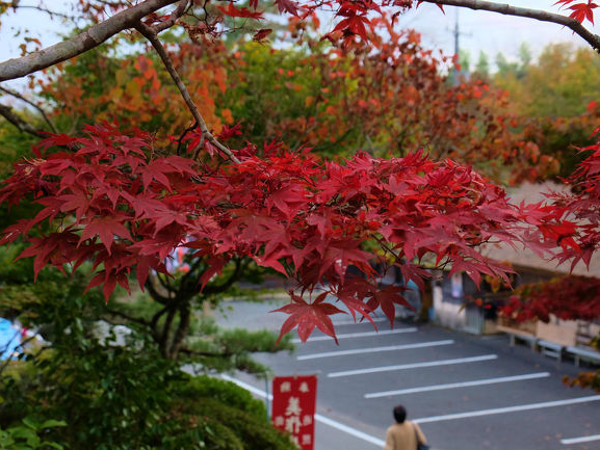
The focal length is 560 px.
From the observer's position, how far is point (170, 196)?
147 cm

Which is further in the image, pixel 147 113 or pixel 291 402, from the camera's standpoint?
pixel 291 402

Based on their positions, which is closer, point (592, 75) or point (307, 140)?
point (307, 140)

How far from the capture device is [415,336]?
1376 centimetres

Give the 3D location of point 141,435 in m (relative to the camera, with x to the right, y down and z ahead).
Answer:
(-1.08, 1.44, 3.83)

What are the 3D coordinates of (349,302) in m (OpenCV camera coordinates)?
(0.11, 0.18, 1.26)

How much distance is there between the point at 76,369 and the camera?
385 centimetres

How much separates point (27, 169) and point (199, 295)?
12.9 ft

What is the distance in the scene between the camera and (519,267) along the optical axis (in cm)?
1056

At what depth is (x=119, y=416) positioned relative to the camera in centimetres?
372

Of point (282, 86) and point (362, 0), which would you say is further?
point (282, 86)

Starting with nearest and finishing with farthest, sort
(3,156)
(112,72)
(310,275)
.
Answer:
(310,275), (3,156), (112,72)

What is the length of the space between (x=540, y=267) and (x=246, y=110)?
626cm

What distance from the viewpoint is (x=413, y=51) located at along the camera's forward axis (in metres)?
5.67

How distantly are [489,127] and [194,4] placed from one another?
4.46 m

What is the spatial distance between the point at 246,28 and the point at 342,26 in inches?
14.4

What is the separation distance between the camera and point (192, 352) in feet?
18.9

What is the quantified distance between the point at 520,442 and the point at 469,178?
722cm

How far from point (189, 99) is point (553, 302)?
464 centimetres

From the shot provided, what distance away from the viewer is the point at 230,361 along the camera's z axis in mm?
5790

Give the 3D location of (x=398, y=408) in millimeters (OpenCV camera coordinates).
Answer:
(871, 1622, 4916)

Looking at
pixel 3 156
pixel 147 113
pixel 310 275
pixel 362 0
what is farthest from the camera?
pixel 147 113

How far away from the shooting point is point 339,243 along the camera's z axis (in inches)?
51.0
